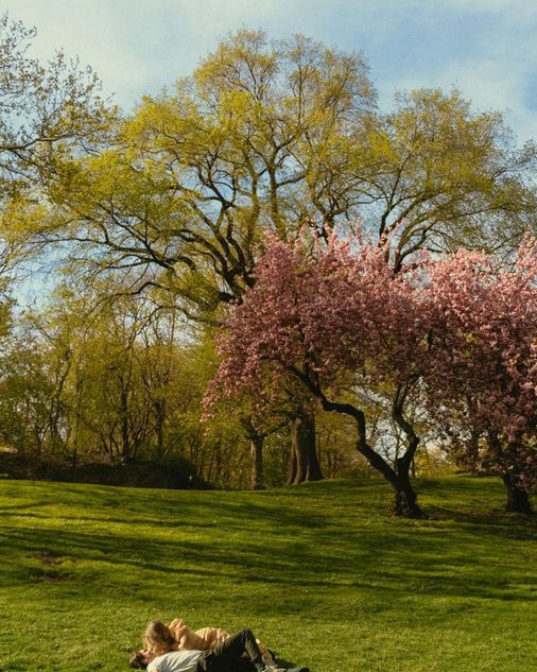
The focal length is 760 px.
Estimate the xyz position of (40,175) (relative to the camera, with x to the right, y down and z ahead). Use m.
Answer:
(-7.43, -5.24, 25.49)

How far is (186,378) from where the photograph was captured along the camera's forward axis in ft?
197

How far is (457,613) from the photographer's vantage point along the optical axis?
15894 mm

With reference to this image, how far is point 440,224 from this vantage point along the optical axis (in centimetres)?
3794

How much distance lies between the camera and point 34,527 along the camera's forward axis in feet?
77.4

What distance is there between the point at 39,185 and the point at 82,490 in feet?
38.7

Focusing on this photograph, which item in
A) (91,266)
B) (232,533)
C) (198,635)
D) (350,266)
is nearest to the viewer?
(198,635)

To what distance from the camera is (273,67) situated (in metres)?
40.0

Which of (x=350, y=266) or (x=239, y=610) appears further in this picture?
(x=350, y=266)

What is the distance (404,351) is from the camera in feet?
88.6

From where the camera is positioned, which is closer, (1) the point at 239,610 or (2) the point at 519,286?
(1) the point at 239,610

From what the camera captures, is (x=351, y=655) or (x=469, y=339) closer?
(x=351, y=655)

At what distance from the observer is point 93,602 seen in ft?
53.9

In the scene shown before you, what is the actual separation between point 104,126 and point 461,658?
2086cm

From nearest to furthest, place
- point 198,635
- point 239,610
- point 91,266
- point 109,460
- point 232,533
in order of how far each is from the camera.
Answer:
1. point 198,635
2. point 239,610
3. point 232,533
4. point 91,266
5. point 109,460

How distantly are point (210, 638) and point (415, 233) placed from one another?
94.2 feet

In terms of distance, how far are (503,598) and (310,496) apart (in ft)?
53.9

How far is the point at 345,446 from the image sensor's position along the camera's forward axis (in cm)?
6931

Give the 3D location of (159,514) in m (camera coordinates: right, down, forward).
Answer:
(-3.79, 6.23, 26.66)

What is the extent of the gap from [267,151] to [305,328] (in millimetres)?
15095

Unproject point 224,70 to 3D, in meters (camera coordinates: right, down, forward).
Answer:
(-2.26, -13.74, 40.03)

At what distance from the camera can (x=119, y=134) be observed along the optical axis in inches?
1235

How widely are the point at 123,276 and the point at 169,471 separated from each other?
34.3 feet
